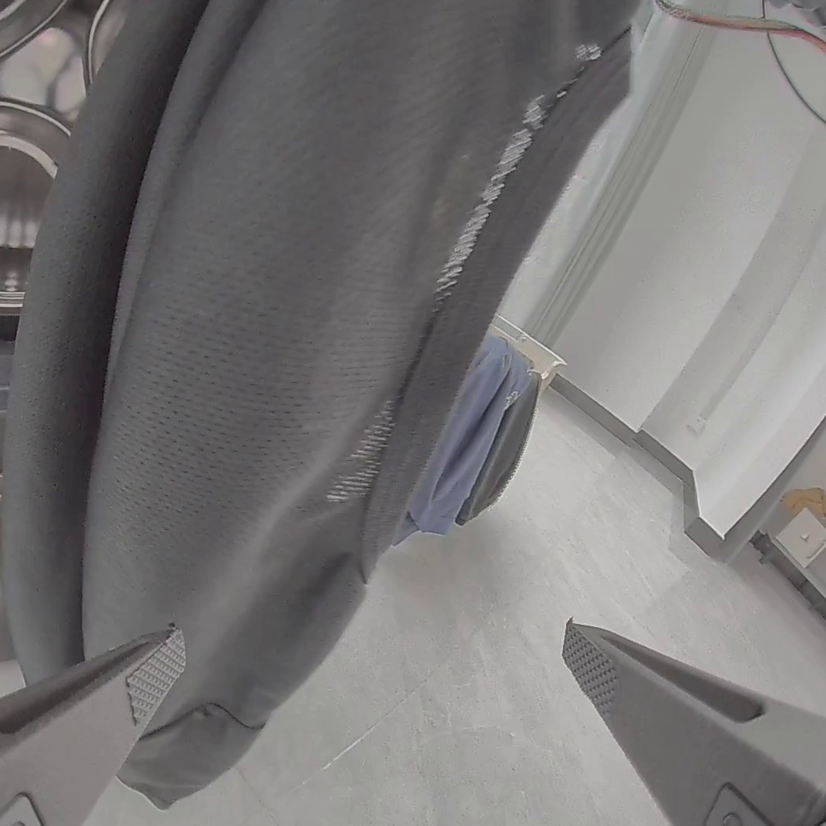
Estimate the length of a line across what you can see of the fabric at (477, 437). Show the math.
Actual size: about 28.6 cm
Endpoints: (434, 533), (516, 352)
Apparent size = sqrt((516 - 434)^2 + (533 - 352)^2) = 199 px
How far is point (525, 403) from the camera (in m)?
0.657
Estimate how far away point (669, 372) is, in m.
1.820
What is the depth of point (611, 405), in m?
2.051
